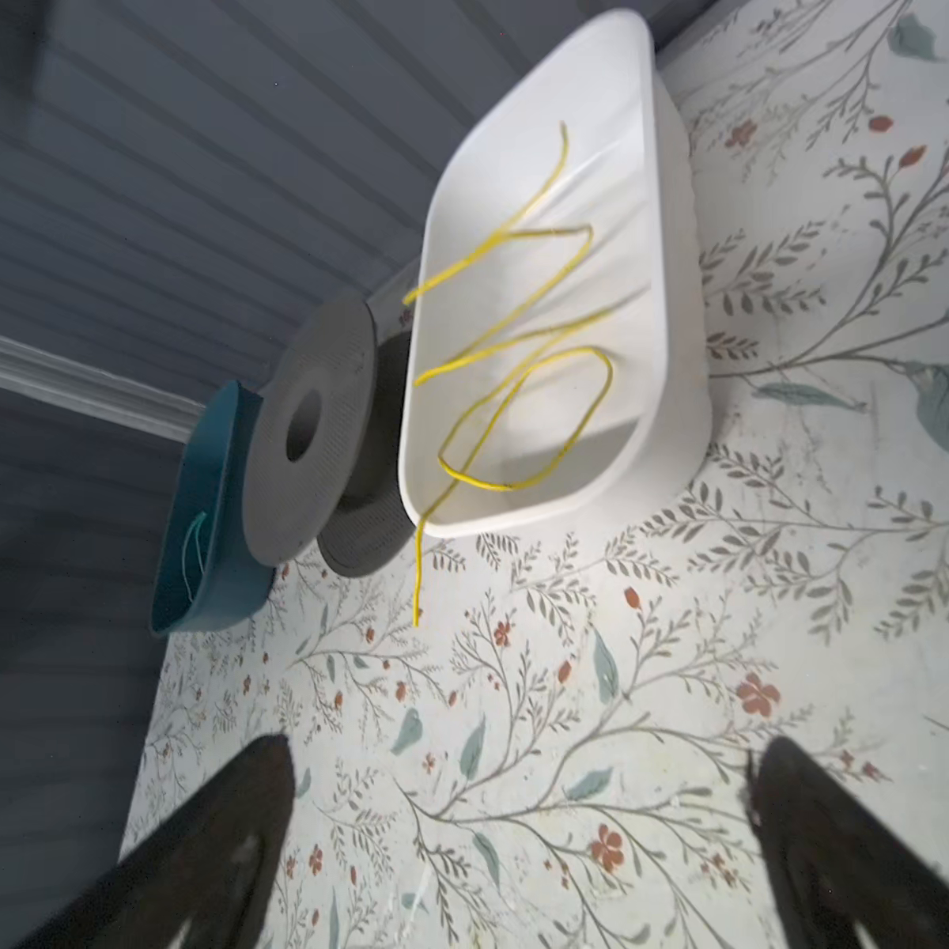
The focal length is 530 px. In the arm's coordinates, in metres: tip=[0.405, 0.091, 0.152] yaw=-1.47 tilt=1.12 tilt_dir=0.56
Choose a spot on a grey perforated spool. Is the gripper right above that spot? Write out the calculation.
Grey perforated spool: at (295, 417)
Where the gripper would land: (787, 754)
Gap right in the picture ≈ -0.303 m
Gap up in the picture ≈ 0.225 m
Picture right, in the arm's axes = (cos(yaw), sin(yaw)) = (cos(-1.47), sin(-1.47)) = (0.101, -0.995)
Picture up, in the arm's axes = (-sin(yaw), cos(yaw)) = (0.995, 0.101)
Move = gap right × picture right + gap up × picture up = -0.303 × (0.101, -0.995) + 0.225 × (0.995, 0.101) = (0.193, 0.324) m
New position = tip + move = (0.405, 0.091) + (0.193, 0.324) = (0.598, 0.415) m
Length of the move = √(0.193² + 0.324²) = 0.377 m
Lined up (within 0.02 m)? 0.377 ≥ 0.02, so no
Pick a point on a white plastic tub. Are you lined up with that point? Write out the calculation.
White plastic tub: at (622, 189)
Where the gripper would land: (787, 754)
Gap right in the picture ≈ -0.025 m
Gap up in the picture ≈ 0.280 m
Picture right, in the arm's axes = (cos(yaw), sin(yaw)) = (cos(-1.47), sin(-1.47)) = (0.101, -0.995)
Picture up, in the arm's axes = (-sin(yaw), cos(yaw)) = (0.995, 0.101)
Move = gap right × picture right + gap up × picture up = -0.025 × (0.101, -0.995) + 0.280 × (0.995, 0.101) = (0.276, 0.053) m
New position = tip + move = (0.405, 0.091) + (0.276, 0.053) = (0.681, 0.144) m
Length of the move = √(0.276² + 0.053²) = 0.281 m
Lined up (within 0.02 m)? 0.281 ≥ 0.02, so no
